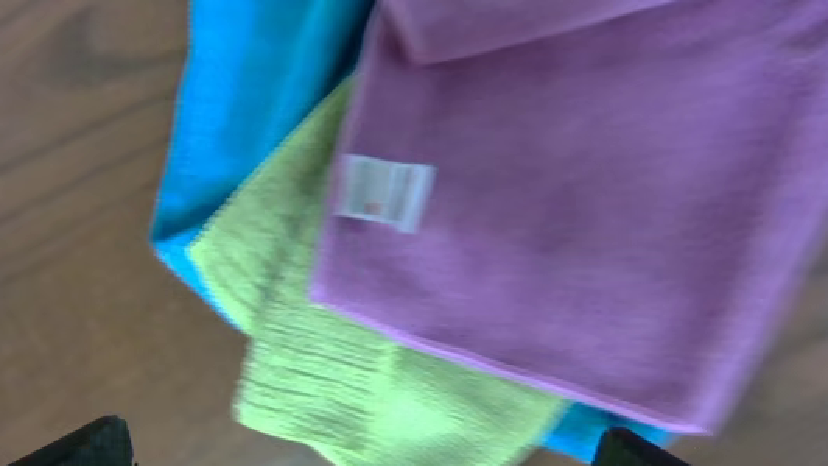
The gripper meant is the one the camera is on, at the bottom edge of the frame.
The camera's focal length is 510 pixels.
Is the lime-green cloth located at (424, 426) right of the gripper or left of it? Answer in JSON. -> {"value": "right"}
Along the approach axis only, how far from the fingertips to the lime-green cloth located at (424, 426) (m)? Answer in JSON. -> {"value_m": 0.070}
